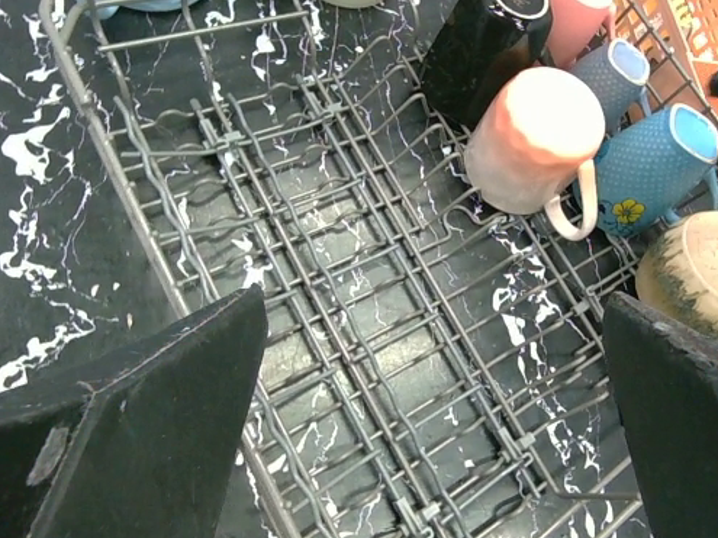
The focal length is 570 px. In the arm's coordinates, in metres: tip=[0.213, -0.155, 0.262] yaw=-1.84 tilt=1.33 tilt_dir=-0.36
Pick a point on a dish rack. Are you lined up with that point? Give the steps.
Dish rack: at (431, 429)
Spot straight below the gripper: (300, 414)
Error right in the image ≈ 0.089 m
Error up in the image ≈ -0.006 m
Image right, in the arm's axes = (cos(yaw), sin(yaw)) = (cos(-1.84), sin(-1.84)) = (-0.266, -0.964)
Image up, in the arm's axes = (-sin(yaw), cos(yaw)) = (0.964, -0.266)
Move = error right × image right + error up × image up = 0.089 × (-0.266, -0.964) + (-0.006) × (0.964, -0.266) = (-0.029, -0.084) m
New position = tip + move = (0.213, -0.155) + (-0.029, -0.084) = (0.184, -0.239) m
Length of the move = √((-0.029)² + (-0.084)²) = 0.089 m
Lined up (within 0.02 m)? 0.089 ≥ 0.02, so no
